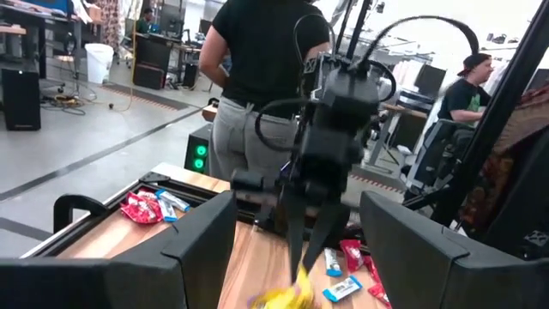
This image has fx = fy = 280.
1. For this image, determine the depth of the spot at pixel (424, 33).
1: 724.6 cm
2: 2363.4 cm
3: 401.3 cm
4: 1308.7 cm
3: 401.3 cm
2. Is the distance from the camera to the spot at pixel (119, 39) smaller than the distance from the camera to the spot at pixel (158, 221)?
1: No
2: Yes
1: No
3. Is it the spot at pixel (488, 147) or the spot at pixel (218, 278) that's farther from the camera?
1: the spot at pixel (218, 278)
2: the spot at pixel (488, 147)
2: the spot at pixel (488, 147)
